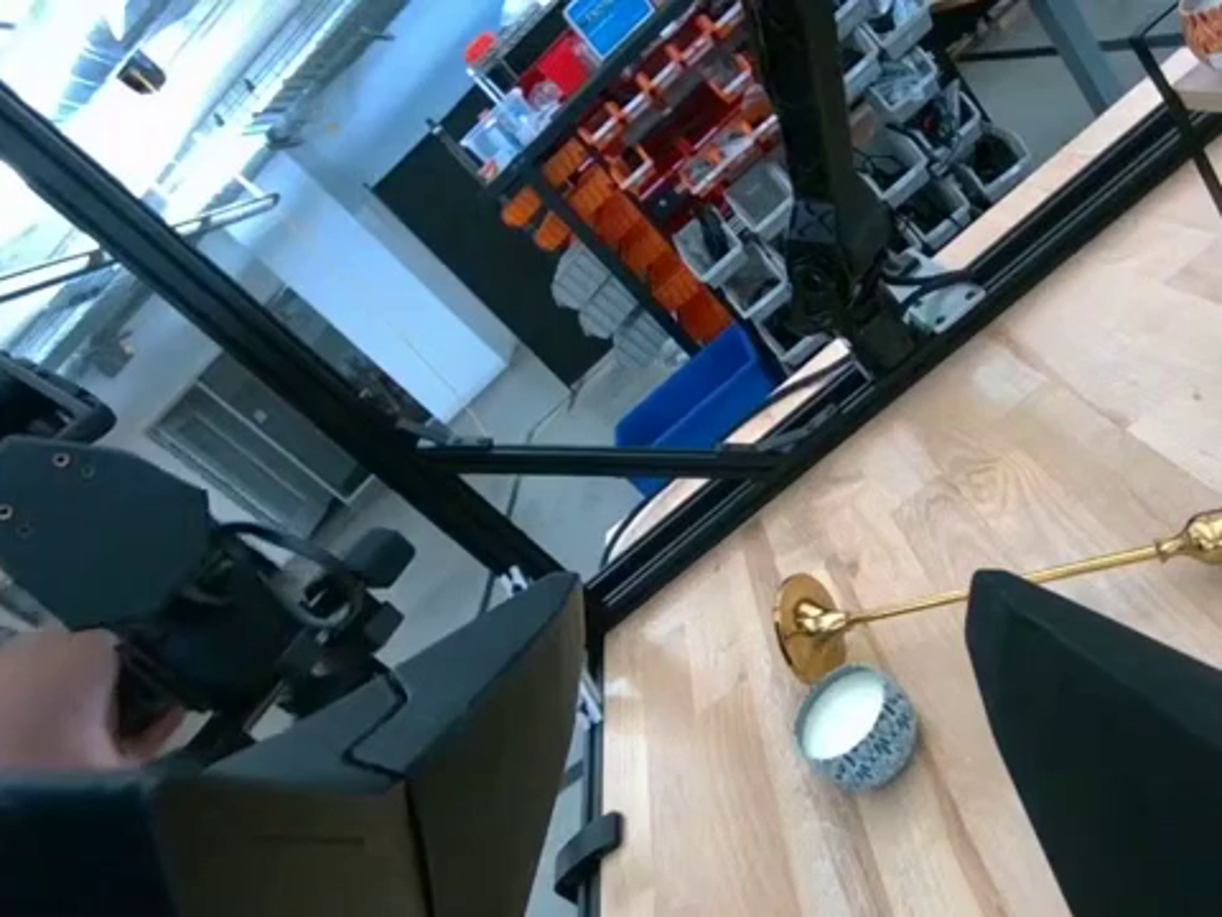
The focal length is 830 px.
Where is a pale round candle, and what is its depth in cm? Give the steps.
Position in the image: (846, 711)
Endpoints: (805, 752), (880, 676)
Apparent size = √((880 - 805)² + (752 - 676)²) = 107 px
Real size ≈ 5.5 cm
Depth = focal length · real size / apparent size = 830 · 5.5 / 107 = 42.7 cm
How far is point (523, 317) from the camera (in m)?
4.63
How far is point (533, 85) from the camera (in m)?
2.52
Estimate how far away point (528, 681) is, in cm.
8.2
